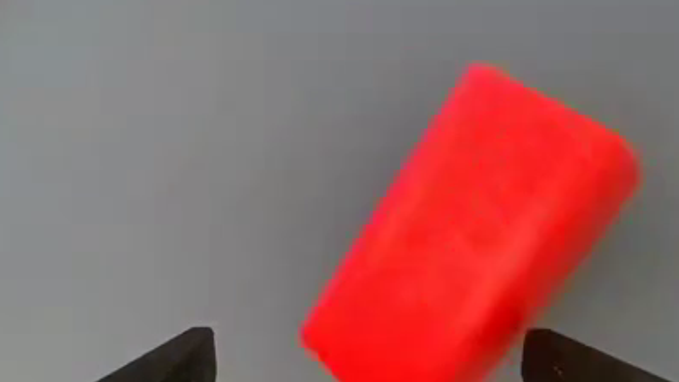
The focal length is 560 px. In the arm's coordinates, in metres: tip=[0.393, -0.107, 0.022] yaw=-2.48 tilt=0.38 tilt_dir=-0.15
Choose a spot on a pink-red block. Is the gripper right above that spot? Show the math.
Pink-red block: at (466, 268)
Going straight down, the gripper lands at: (374, 360)
Error right in the image: about 0.018 m
Error up in the image: about 0.019 m
Image right, in the arm's axes = (cos(yaw), sin(yaw)) = (cos(-2.48), sin(-2.48)) = (-0.789, -0.614)
Image up, in the arm's axes = (-sin(yaw), cos(yaw)) = (0.614, -0.789)
Move = error right * image right + error up * image up = 0.018 * (-0.789, -0.614) + 0.019 * (0.614, -0.789) = (-0.003, -0.026) m
Target = tip + move = (0.393, -0.107) + (-0.003, -0.026) = (0.390, -0.133) m
Length of the move = sqrt((-0.003)^2 + (-0.026)^2) = 0.026 m
Lined up (within 0.02 m)? 0.026 >= 0.02, so no
